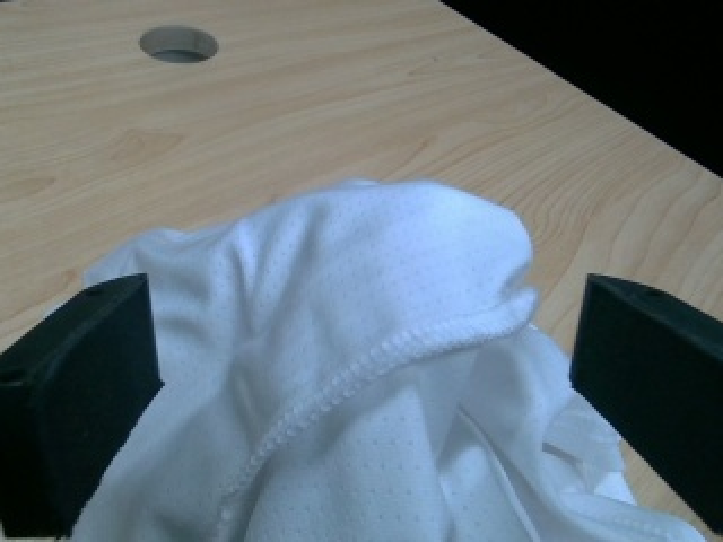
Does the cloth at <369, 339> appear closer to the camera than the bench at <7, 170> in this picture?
Yes.
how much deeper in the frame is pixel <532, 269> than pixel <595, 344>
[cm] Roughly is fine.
Approximately 15 cm.
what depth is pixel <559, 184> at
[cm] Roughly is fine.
Approximately 30 cm.
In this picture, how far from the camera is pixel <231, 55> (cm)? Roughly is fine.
Approximately 31 cm.
